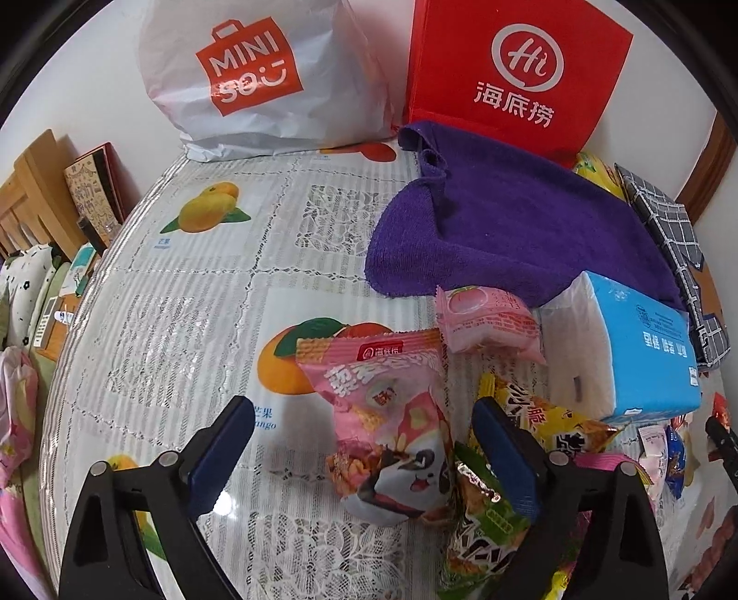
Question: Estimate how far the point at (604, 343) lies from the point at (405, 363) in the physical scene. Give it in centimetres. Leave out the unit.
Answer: 10.8

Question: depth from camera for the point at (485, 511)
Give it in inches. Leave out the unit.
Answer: 3.2

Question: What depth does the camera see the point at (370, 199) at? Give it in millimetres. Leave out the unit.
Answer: 222

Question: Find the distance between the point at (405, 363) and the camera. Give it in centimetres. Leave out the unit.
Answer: 10.9

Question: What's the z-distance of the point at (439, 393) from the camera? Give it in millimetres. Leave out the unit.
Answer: 106

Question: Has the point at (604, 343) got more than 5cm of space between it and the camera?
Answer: Yes

